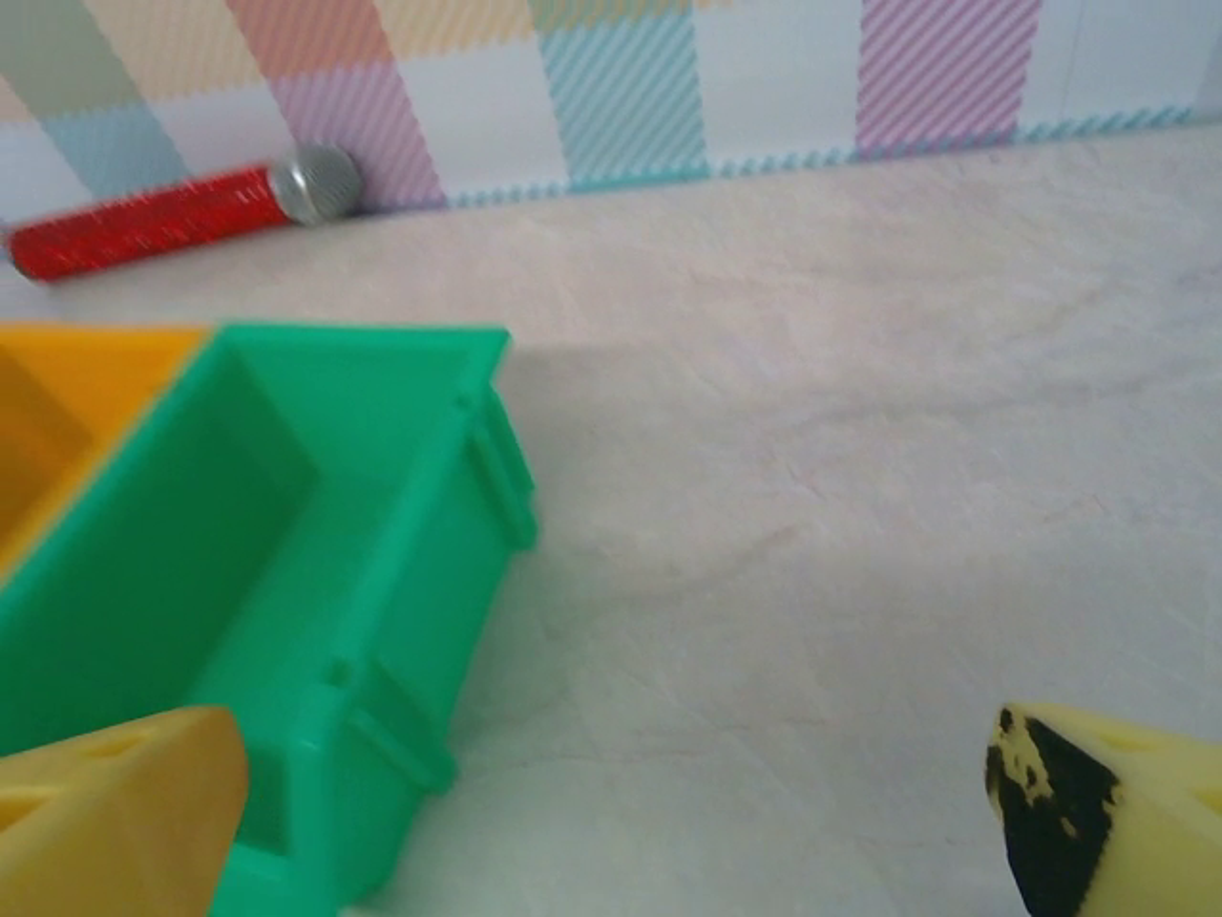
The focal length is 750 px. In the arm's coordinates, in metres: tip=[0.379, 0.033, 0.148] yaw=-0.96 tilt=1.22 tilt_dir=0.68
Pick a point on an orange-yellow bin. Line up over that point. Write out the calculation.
Orange-yellow bin: pixel (79, 386)
Going straight down, the gripper lands: below the picture
Offset right in the picture ≈ -0.243 m
Offset up in the picture ≈ 0.201 m
Picture right, in the arm's axes = (cos(yaw), sin(yaw)) = (cos(-0.96), sin(-0.96)) = (0.574, -0.819)
Picture up, in the arm's axes = (-sin(yaw), cos(yaw)) = (0.819, 0.574)
Move = offset right * picture right + offset up * picture up = -0.243 * (0.574, -0.819) + 0.201 * (0.819, 0.574) = (0.025, 0.314) m
Target = tip + move = (0.379, 0.033) + (0.025, 0.314) = (0.404, 0.347) m
Length of the move = sqrt(0.025^2 + 0.314^2) = 0.315 m
Lined up before the move (within 0.02 m)? 0.315 >= 0.02, so no
